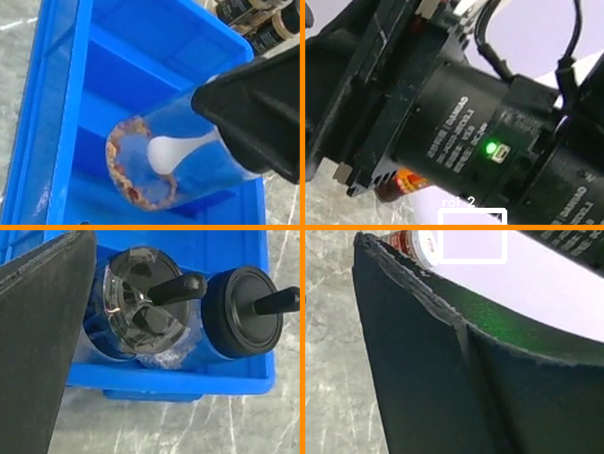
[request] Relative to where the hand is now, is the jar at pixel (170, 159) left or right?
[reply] left
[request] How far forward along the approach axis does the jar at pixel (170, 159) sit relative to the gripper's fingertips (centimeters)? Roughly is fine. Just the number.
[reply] 11
